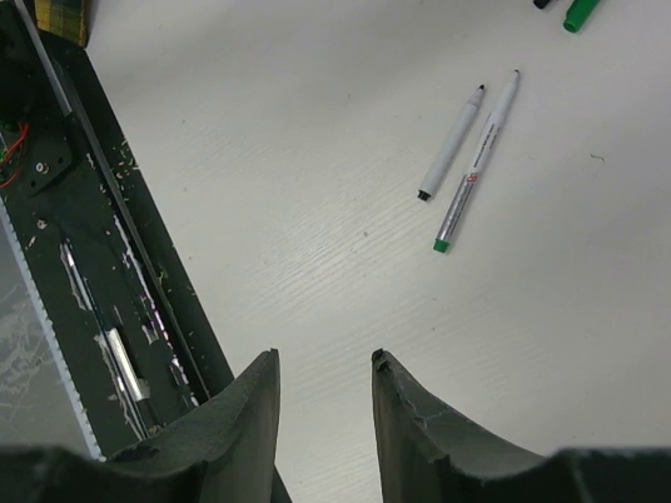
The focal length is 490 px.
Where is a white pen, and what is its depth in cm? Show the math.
Position in the image: (497, 118)
Opposite edges: (439, 250), (517, 71)
Span in the image = sqrt((517 - 439)^2 + (250 - 71)^2) = 195 px
True span ≈ 12.9 cm
Depth = focal length * true span / span in the image = 490 * 12.9 / 195 = 32.4 cm
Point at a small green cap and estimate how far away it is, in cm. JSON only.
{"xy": [577, 21], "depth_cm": 30.7}
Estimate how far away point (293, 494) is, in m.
0.38
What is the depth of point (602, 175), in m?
0.31
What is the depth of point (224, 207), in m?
0.40
